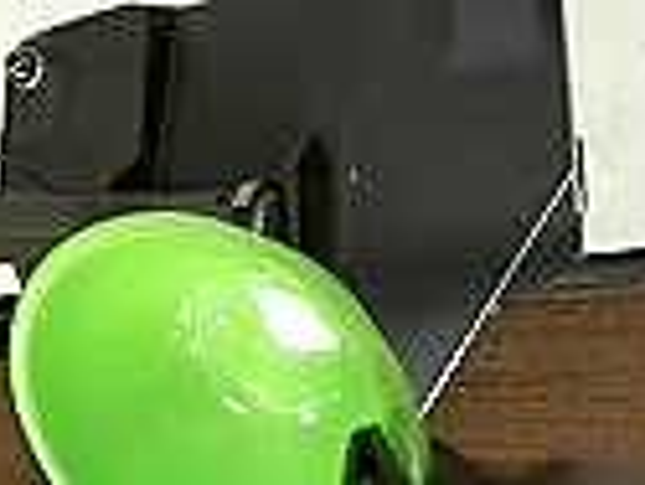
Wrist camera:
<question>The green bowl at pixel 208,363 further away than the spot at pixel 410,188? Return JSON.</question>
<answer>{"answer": false}</answer>
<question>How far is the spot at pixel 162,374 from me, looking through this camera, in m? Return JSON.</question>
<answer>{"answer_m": 0.164}</answer>
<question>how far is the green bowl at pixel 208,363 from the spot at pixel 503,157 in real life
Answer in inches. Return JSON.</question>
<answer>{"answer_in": 12.2}</answer>
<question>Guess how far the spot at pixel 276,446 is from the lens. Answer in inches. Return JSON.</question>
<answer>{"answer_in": 6.3}</answer>
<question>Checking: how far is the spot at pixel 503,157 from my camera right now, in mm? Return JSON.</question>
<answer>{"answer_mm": 386}</answer>
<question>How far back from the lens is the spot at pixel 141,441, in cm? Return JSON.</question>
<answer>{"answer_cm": 15.4}</answer>
